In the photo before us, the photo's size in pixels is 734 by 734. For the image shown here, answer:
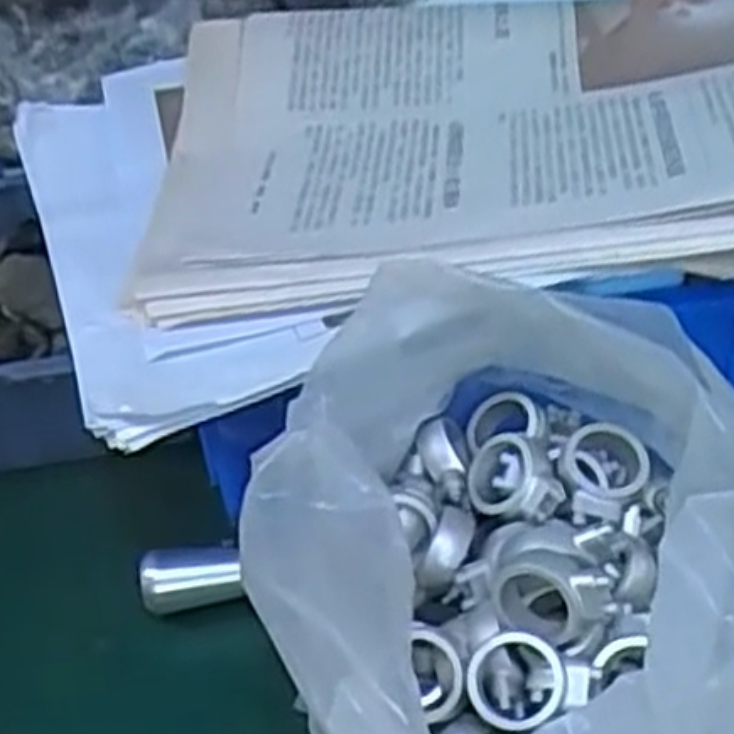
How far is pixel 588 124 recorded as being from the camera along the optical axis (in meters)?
0.437

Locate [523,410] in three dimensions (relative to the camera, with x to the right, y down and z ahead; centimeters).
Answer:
(5.0, 1.4, 37.2)

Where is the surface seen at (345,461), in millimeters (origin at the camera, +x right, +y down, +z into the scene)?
(-6, 25, 308)

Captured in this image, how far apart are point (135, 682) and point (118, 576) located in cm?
5.3

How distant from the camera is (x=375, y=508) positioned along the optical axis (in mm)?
295

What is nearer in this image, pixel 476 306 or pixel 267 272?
pixel 476 306

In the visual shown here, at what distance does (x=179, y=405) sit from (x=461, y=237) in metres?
0.106

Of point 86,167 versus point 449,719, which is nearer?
point 449,719

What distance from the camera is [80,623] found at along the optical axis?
42.9 centimetres

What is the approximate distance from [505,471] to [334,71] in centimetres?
20.2

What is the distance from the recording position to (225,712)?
0.393 m

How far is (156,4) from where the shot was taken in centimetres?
248.5

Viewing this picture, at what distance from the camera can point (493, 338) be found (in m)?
0.359

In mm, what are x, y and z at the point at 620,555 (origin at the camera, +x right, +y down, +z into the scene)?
(70, 52, 324)

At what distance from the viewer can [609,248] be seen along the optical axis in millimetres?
370

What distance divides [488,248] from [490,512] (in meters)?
0.085

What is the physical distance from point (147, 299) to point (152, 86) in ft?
0.602

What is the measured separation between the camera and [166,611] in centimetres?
41.0

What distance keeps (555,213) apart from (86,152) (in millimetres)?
222

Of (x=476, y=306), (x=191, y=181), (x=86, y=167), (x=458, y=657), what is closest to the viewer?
(x=458, y=657)

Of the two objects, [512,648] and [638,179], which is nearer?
[512,648]

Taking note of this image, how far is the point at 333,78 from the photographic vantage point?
48.0 cm

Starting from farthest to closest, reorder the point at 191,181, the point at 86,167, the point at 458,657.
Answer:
the point at 86,167 > the point at 191,181 > the point at 458,657
